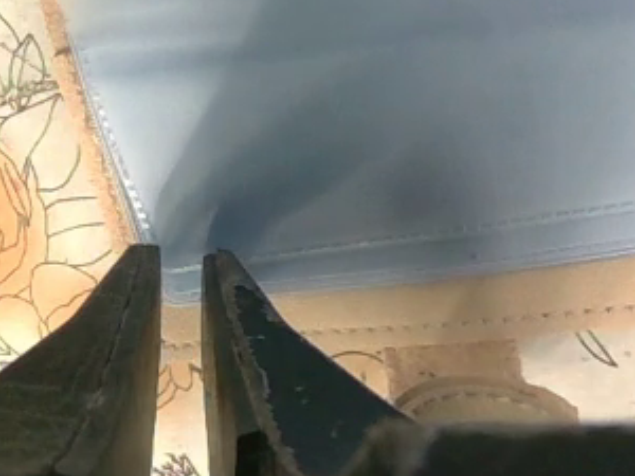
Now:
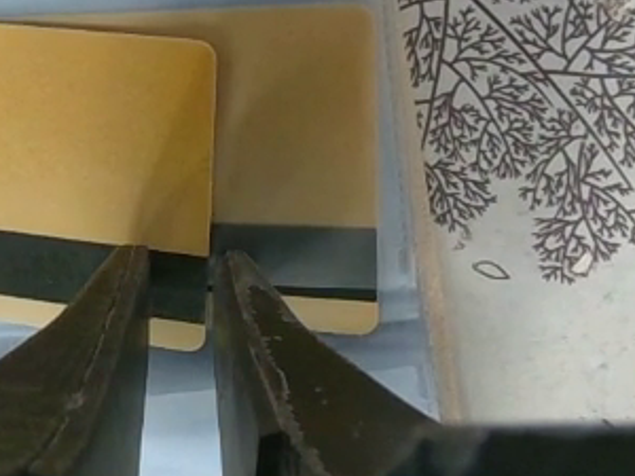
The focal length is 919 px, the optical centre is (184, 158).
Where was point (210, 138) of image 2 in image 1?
out of view
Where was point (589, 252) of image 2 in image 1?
out of view
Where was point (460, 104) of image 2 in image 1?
out of view
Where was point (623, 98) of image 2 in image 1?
out of view
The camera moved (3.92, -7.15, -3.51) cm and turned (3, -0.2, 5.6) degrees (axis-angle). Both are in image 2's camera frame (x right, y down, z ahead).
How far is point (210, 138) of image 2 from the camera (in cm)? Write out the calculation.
Match in image 1: out of view, so can't triangulate
Depth by eye ≈ 14.4 cm
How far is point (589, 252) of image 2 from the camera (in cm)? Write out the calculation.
Match in image 1: out of view, so can't triangulate
Depth by eye ≈ 14.2 cm
